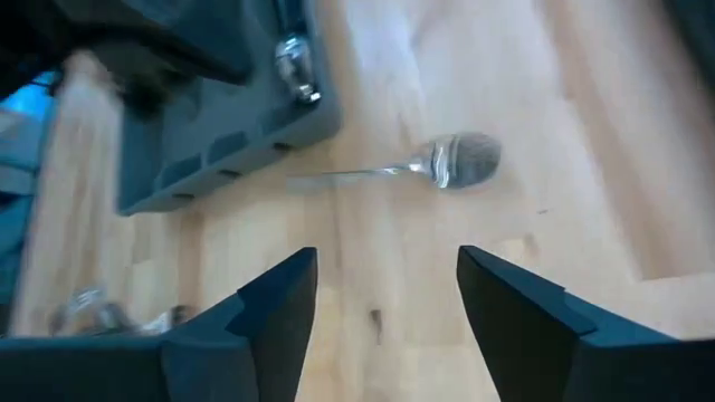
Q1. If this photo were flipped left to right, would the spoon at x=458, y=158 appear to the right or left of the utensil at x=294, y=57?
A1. Left

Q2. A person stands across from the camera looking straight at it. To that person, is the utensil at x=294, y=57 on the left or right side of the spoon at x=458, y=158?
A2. Right

